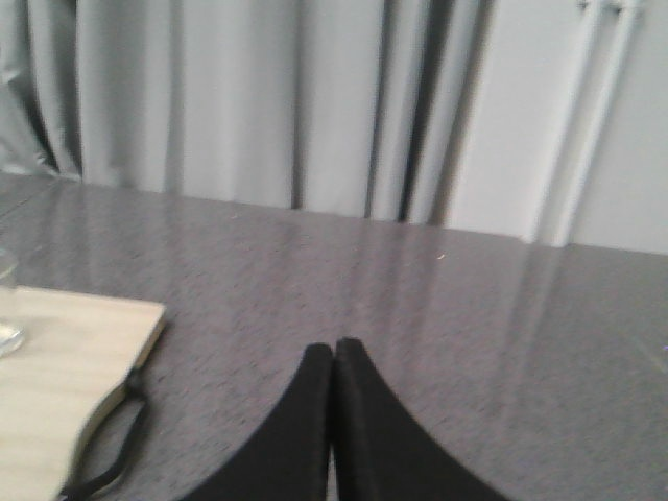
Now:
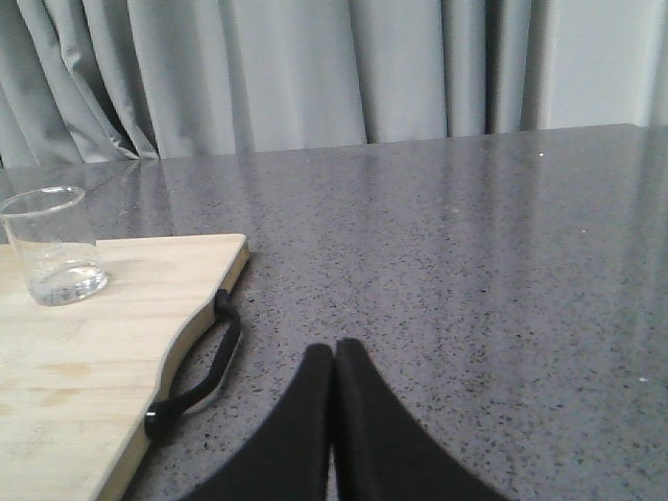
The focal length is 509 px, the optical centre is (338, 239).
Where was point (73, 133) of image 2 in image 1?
out of view
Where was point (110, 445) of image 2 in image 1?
out of view
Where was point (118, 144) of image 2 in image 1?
[42, 161]
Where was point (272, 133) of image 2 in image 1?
[204, 180]
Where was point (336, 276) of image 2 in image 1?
[243, 362]
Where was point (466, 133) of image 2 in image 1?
[382, 215]
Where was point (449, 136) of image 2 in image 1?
[367, 215]
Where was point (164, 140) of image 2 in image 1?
[91, 166]
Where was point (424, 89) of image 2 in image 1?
[352, 172]
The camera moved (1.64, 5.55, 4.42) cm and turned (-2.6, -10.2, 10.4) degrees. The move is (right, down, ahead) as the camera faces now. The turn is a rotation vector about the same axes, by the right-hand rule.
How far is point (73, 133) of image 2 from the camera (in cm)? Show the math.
Match in image 1: out of view, so can't triangulate
Estimated depth ~ 71.8 cm
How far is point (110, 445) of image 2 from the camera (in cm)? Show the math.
Match in image 1: out of view, so can't triangulate
Estimated depth ~ 20.0 cm
